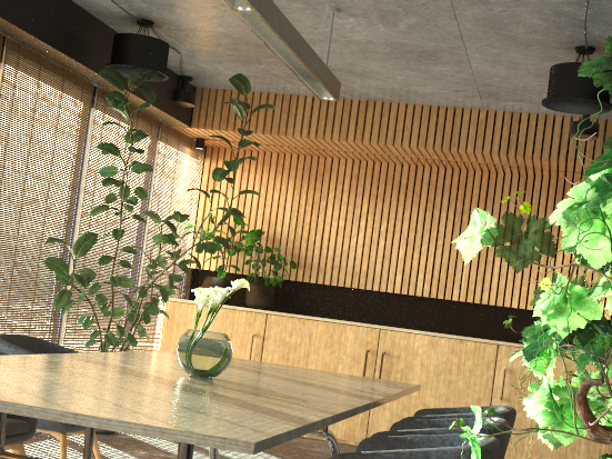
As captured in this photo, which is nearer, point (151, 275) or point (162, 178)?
point (151, 275)

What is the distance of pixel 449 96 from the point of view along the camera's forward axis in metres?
9.29

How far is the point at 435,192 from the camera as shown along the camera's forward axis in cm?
1102

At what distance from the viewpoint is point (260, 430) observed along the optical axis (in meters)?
3.34

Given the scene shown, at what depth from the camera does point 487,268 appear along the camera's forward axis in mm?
10594

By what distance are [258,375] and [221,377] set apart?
524 mm

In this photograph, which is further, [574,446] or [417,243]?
[417,243]

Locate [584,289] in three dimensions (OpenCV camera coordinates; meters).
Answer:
(0.42, 0.09, 1.48)

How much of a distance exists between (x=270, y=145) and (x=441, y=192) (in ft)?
6.38

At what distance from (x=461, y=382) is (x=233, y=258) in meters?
3.03

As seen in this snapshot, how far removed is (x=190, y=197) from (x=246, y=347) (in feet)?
6.22

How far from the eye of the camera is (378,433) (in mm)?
4564

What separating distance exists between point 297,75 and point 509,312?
505 centimetres

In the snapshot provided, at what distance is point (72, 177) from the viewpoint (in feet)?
28.1

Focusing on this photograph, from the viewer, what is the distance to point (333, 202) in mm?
11125

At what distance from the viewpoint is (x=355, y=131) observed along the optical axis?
32.8 feet

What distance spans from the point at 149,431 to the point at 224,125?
24.2ft

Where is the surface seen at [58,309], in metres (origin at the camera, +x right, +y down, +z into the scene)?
(-2.08, 0.67, 8.29)

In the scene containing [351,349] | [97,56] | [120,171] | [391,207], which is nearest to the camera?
[97,56]

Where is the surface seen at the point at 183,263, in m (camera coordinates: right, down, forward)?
(-1.10, 0.31, 8.87)

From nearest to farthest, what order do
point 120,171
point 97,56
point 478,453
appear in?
point 478,453, point 97,56, point 120,171

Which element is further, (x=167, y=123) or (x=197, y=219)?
(x=197, y=219)

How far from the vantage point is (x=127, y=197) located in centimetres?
888
